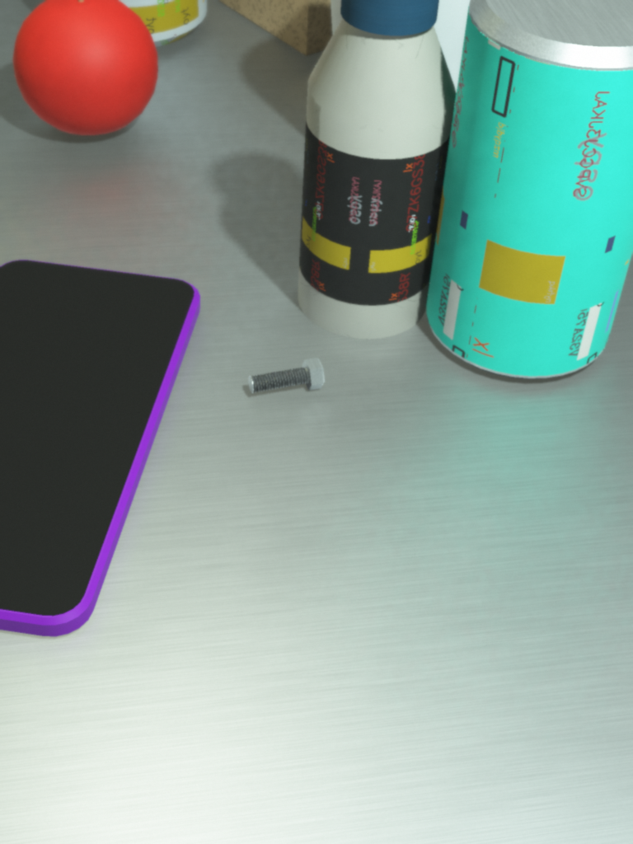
<question>For my depth test, please say which of pixel (194, 24) and pixel (40, 540) is the farther object.</question>
<answer>pixel (194, 24)</answer>
<question>Work out how far the bolt near (290, 377) is from the camera's viewpoint.</question>
<answer>approximately 0.398 meters</answer>
<question>Guess how far pixel (614, 161) is from the lens.</question>
<answer>approximately 0.351 meters</answer>
<question>what is distance between the bolt near (290, 377) and pixel (614, 161)</question>
<answer>approximately 0.124 meters</answer>
<question>What's the z-distance of pixel (611, 189) from the camera?</question>
<answer>approximately 0.359 meters</answer>
<question>How far does pixel (457, 217) lie from the point of view of this shot?</question>
<answer>approximately 0.384 meters</answer>
